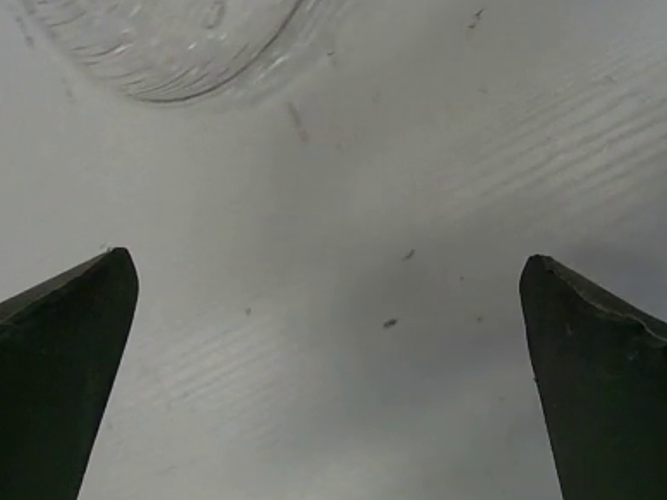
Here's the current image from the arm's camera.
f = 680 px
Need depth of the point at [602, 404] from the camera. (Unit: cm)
10.6 cm.
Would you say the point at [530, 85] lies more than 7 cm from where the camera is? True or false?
True.
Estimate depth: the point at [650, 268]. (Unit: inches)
6.7 in.
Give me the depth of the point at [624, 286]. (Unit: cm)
17.2 cm.
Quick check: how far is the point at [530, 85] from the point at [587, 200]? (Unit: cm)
3.4 cm.
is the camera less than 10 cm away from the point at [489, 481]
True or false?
False.
